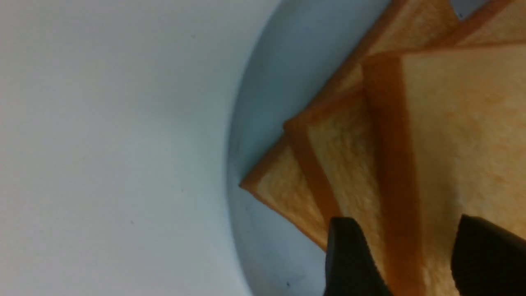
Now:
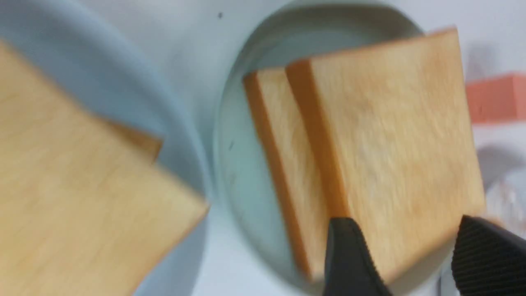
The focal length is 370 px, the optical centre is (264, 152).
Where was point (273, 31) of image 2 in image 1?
out of view
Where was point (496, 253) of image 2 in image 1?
on the gripper
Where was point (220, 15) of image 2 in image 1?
out of view
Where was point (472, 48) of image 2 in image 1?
out of view
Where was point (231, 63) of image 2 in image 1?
out of view
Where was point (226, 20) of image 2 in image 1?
out of view
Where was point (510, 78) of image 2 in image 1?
out of view
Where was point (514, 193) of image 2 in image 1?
out of view
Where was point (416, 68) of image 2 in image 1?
out of view
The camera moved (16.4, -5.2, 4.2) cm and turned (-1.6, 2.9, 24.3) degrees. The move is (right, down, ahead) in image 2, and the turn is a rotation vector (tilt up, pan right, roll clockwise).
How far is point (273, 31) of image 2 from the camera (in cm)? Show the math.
Same point in image 1: out of view, so can't triangulate
Depth by eye ≈ 20.8 cm
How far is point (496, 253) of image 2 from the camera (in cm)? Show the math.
Same point in image 1: it moves with the camera, so can't triangulate
Depth by eye ≈ 9.8 cm
